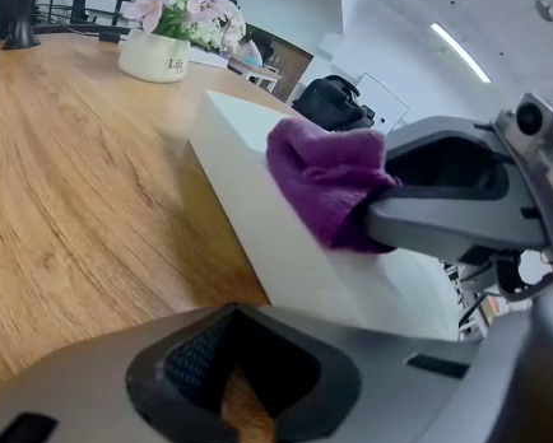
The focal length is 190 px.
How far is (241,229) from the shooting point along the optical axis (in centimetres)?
13.8

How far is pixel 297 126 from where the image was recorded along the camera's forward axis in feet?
0.32

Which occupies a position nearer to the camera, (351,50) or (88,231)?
(88,231)

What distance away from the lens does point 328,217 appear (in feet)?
0.28

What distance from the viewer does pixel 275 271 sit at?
128 mm

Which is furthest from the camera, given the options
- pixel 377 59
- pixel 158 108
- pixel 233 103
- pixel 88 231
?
pixel 377 59

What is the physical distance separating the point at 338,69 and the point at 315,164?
4.47 m

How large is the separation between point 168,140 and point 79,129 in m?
0.09

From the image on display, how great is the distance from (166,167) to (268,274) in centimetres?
12.2

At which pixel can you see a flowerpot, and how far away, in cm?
(156, 55), 19.7 cm

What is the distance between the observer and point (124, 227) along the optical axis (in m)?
0.10

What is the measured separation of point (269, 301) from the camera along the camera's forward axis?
130mm

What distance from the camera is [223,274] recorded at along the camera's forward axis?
0.399 ft

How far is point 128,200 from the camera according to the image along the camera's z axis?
106 mm

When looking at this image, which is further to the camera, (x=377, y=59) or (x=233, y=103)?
(x=377, y=59)

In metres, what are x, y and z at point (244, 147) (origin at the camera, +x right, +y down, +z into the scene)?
(-0.022, -0.054, 0.131)

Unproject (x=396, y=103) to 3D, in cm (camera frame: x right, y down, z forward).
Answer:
(251.7, -226.8, 329.2)

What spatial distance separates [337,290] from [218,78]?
22.40 inches
